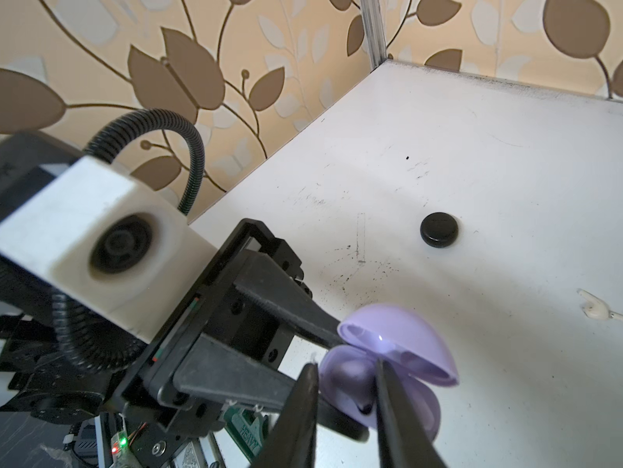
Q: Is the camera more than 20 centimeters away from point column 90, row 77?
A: yes
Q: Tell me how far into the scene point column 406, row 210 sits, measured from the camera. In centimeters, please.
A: 38.9 centimeters
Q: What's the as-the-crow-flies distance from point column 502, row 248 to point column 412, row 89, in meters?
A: 0.406 meters
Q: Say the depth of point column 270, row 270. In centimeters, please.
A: 13.8 centimeters
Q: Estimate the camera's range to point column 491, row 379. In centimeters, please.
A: 24.5 centimeters
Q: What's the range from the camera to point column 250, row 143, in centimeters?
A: 63.9 centimeters
